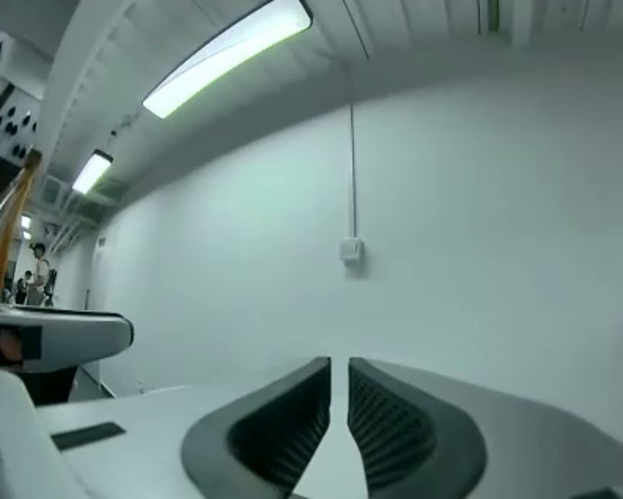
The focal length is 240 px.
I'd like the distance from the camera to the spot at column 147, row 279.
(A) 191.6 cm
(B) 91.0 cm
A
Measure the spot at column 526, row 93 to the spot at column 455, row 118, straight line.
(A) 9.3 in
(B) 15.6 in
B
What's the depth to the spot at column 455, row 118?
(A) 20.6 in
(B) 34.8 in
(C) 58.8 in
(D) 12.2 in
B
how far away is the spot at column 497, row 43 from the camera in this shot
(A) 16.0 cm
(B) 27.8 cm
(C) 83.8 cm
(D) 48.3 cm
C
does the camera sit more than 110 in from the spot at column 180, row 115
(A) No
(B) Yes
A
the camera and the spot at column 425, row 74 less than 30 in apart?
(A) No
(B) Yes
A
